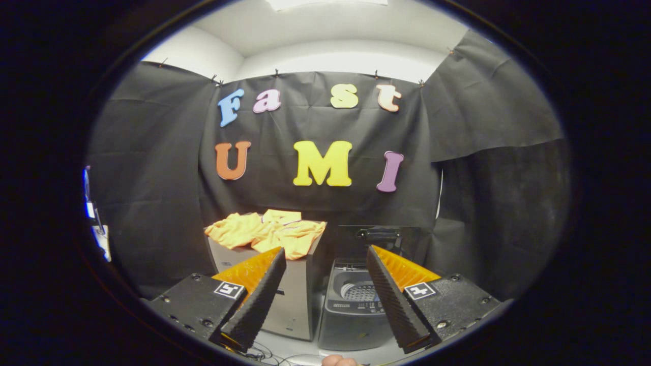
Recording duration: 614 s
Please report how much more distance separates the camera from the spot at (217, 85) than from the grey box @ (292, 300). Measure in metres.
About 0.497 m.
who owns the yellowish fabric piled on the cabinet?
Can't tell from the photo.
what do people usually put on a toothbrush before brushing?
Toothpaste
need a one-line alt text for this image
Fisheye view of two gripper fingers in front of colourful letters on a black curtain, with a cabinet and an open appliance below.
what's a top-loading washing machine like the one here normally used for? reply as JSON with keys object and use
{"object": "washing machine", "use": "washing clothes and other fabrics"}
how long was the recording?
The recording lasted 614 s.
